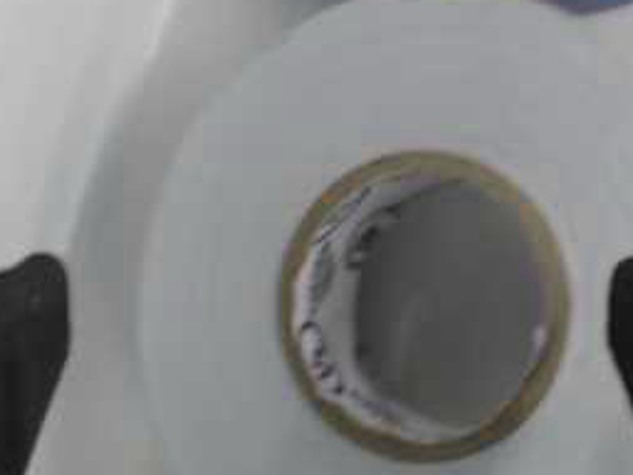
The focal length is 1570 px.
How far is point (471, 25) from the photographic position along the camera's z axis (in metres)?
0.188

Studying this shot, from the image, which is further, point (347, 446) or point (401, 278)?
point (401, 278)

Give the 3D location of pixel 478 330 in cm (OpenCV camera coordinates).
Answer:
(2.2, 1.2, 20.9)

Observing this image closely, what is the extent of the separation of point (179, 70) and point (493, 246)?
4.9cm

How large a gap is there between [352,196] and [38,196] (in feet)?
0.152

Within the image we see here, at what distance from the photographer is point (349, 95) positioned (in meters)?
0.191

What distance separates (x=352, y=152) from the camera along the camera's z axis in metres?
0.190

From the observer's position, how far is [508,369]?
8.23 inches

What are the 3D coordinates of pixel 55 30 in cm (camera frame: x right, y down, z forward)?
(-3.4, -2.7, 20.3)

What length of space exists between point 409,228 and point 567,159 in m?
0.033

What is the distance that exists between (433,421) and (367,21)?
0.053 meters

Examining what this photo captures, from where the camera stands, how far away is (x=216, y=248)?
19.2 cm

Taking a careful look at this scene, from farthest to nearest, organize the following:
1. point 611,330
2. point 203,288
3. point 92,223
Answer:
point 92,223
point 203,288
point 611,330

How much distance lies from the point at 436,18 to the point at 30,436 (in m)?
0.071

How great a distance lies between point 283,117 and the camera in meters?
0.193

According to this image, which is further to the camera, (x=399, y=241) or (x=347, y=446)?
(x=399, y=241)

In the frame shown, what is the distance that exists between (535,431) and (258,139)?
49 millimetres

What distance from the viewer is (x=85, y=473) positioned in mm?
214

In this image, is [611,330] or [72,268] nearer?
[611,330]

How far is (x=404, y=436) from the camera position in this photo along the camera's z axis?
0.184 meters

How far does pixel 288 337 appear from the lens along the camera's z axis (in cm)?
18.8

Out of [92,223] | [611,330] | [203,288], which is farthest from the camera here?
[92,223]

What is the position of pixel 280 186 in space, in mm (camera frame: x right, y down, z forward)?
(-4, -6, 192)
